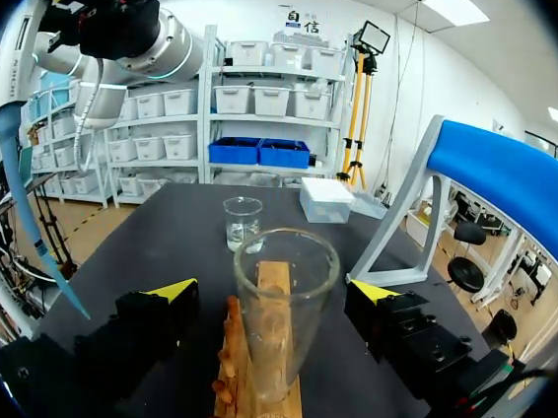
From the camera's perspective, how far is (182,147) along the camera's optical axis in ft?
5.52

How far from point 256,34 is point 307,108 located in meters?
1.15

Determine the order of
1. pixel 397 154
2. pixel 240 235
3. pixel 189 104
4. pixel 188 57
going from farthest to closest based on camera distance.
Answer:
pixel 397 154
pixel 189 104
pixel 240 235
pixel 188 57

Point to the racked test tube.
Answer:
(284, 265)

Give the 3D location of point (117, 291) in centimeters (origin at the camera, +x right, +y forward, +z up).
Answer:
(-24.3, 22.6, -12.5)

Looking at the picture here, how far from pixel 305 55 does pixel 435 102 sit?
1.93 meters

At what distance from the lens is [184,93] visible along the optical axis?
4.790ft

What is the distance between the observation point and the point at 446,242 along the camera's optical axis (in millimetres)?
1786

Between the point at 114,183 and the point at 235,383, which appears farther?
the point at 114,183

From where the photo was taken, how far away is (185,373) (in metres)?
0.15

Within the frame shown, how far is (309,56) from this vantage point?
1432 millimetres

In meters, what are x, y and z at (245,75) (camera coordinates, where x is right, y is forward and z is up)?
(-0.308, 1.674, 1.274)

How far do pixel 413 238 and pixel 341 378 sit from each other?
7.083ft

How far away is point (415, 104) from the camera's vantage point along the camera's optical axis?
196.8 centimetres

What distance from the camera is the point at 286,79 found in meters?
1.74

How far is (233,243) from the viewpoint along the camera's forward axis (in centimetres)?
35.1

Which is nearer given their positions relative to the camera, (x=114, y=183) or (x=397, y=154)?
(x=114, y=183)

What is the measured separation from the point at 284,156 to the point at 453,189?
2.53 meters
